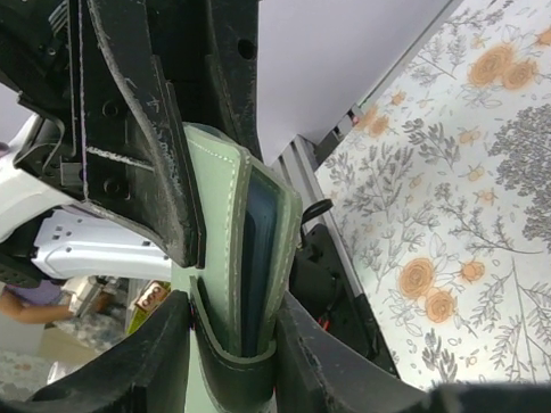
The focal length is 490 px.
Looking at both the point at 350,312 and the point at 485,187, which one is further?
the point at 350,312

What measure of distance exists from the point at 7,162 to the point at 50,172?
0.06 meters

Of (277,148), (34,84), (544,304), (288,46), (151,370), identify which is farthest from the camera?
(277,148)

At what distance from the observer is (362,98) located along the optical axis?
2.359 ft

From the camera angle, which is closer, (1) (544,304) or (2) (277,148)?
(1) (544,304)

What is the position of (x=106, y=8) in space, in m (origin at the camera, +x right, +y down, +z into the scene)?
(-0.058, -0.067, 0.166)

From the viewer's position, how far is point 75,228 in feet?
1.61

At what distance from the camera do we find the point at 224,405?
0.13m

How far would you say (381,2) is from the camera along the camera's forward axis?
672mm

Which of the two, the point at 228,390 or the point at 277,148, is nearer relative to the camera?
the point at 228,390

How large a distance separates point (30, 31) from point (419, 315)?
36.1cm

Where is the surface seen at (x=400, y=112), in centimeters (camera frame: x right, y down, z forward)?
(14.1, -10.7, 58.5)

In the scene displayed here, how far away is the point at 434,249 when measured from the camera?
452 millimetres

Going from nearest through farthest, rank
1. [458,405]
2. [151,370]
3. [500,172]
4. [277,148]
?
[458,405], [151,370], [500,172], [277,148]

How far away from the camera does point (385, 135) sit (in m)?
0.59

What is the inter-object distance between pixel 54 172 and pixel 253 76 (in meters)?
0.20

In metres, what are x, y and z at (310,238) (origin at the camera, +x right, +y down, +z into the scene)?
(0.041, 0.039, 0.604)

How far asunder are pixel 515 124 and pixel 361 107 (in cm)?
26.9

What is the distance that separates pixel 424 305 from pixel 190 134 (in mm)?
339

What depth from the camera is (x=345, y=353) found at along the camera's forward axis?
90 millimetres

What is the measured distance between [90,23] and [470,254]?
348 mm

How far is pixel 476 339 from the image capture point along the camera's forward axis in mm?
379

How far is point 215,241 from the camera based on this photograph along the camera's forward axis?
129 millimetres
